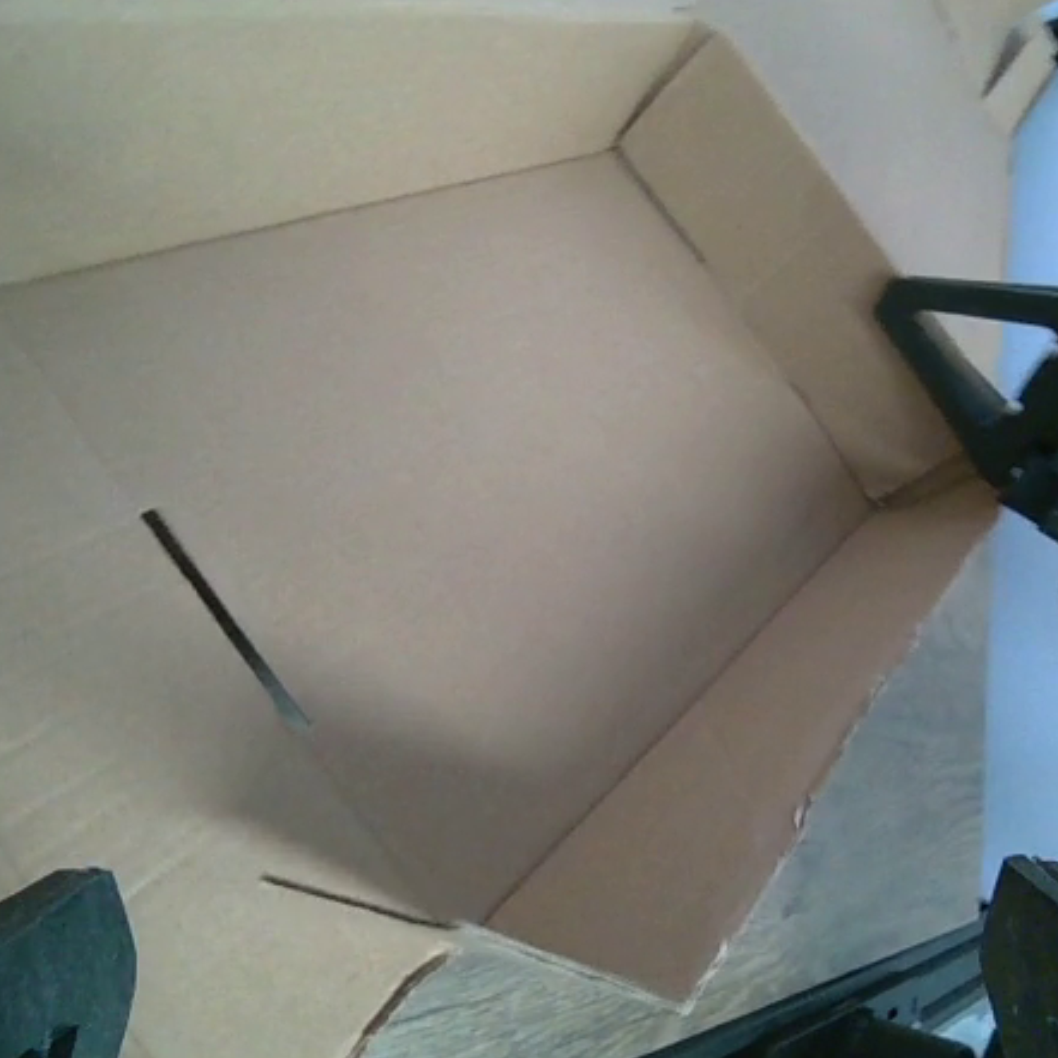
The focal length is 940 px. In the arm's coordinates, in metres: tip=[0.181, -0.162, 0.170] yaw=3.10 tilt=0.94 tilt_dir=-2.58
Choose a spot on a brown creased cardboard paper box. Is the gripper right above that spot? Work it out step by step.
Brown creased cardboard paper box: pixel (464, 322)
Spot straight below the gripper: (40, 774)
Error right in the picture ~ 0.132 m
Error up in the picture ~ 0.125 m
Picture right, in the arm's axes = (cos(yaw), sin(yaw)) = (cos(3.10), sin(3.10)) = (-0.999, 0.042)
Picture up, in the arm's axes = (-sin(yaw), cos(yaw)) = (-0.042, -0.999)
Move = error right * picture right + error up * picture up = 0.132 * (-0.999, 0.042) + 0.125 * (-0.042, -0.999) = (-0.137, -0.119) m
New position = tip + move = (0.181, -0.162) + (-0.137, -0.119) = (0.044, -0.281) m
Length of the move = sqrt((-0.137)**2 + (-0.119)**2) = 0.181 m
Lined up (within 0.02 m)? 0.181 >= 0.02, so no
